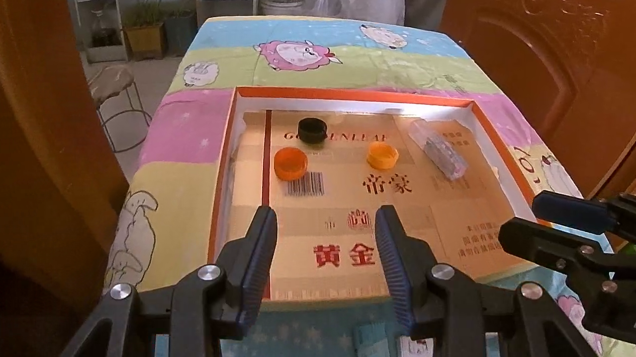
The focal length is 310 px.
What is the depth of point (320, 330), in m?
0.179
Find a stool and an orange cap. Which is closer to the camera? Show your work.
Stool: pixel (114, 80), depth ≈ 98.0 cm
Orange cap: pixel (291, 163), depth ≈ 26.8 cm
Comparison: 26.8 < 98.0
Answer: orange cap
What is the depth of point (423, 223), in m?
0.255
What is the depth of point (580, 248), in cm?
9.4
